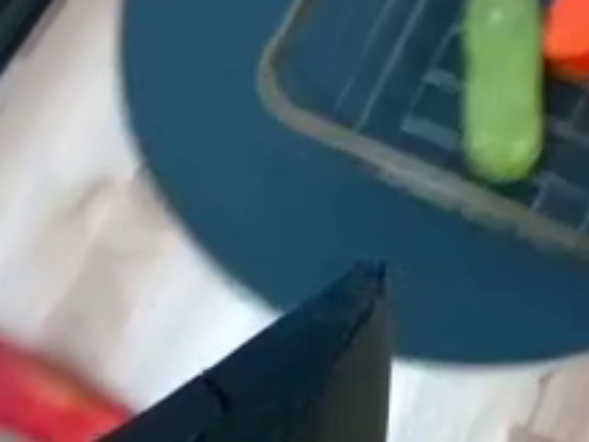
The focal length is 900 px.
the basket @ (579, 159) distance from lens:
435 millimeters
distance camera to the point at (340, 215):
451 millimeters
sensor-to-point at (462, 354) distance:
423 millimeters
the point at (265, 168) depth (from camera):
465 millimeters
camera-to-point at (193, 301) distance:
457 millimeters
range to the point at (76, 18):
511 millimeters
